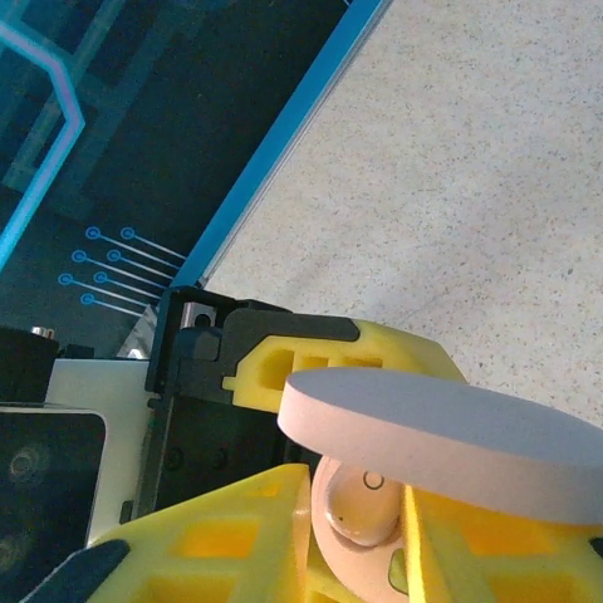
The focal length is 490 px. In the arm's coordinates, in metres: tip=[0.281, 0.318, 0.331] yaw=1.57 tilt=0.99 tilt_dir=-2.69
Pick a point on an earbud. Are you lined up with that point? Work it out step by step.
Earbud: pixel (364, 501)
Where the gripper would land if lowered straight down: (369, 489)
Gap right in the image ~ -0.001 m
Gap up in the image ~ -0.002 m
Image right, in the arm's axes = (cos(yaw), sin(yaw)) = (cos(1.57), sin(1.57)) = (0.001, 1.000)
Image up, in the arm's axes = (-sin(yaw), cos(yaw)) = (-1.000, 0.001)
Move = gap right * image right + gap up * image up = -0.001 * (0.001, 1.000) + (-0.002) * (-1.000, 0.001) = (0.002, -0.001) m
New position = tip + move = (0.281, 0.318) + (0.002, -0.001) = (0.283, 0.317) m
Length of the move = sqrt(0.002**2 + (-0.001)**2) = 0.002 m
Lined up (within 0.02 m)? 0.002 < 0.02, so yes
